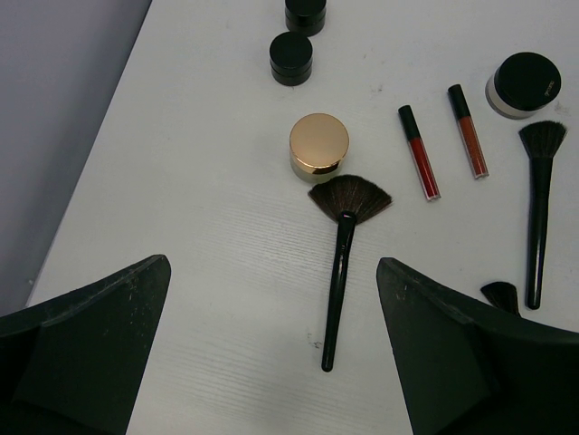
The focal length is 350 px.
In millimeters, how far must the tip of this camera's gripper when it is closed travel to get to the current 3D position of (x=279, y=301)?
197

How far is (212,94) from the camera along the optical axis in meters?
0.39

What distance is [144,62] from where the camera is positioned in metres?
0.40

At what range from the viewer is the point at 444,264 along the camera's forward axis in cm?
34.0

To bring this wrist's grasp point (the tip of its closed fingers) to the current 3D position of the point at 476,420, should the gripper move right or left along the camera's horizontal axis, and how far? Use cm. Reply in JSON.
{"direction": "right", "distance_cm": 4.6}

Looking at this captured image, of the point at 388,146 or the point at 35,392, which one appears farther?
the point at 388,146

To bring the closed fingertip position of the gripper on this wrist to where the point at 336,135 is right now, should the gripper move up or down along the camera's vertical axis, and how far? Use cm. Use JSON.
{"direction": "up", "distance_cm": 9.7}

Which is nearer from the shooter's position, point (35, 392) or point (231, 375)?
point (35, 392)

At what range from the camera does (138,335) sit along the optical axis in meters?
0.12

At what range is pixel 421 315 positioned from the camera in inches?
4.04

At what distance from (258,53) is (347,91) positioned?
0.11 m

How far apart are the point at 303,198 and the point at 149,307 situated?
0.24 m

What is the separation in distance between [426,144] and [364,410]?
0.27 meters

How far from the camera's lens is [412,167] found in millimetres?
362

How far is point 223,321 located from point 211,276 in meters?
0.04

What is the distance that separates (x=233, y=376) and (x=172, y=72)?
1.073 ft

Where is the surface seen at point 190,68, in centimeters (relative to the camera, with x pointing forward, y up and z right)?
(39.4, 17.4, -10.7)

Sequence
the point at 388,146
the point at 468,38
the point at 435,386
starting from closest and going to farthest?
1. the point at 435,386
2. the point at 388,146
3. the point at 468,38

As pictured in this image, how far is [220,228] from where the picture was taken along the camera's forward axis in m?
0.35

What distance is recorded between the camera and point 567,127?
1.199ft

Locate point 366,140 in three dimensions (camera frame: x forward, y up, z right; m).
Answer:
(0.369, 0.086, 0.085)

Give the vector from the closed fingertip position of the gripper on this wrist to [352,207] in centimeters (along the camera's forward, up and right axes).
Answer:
(19.6, 3.2, 7.0)

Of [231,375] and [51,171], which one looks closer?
[231,375]

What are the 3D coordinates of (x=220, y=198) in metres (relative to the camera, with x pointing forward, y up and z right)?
(0.361, 0.026, -0.067)

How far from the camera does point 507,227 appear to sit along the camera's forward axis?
1.133 ft

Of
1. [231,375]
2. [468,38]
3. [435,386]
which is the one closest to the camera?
[435,386]

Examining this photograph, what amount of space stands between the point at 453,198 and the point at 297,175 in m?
0.16
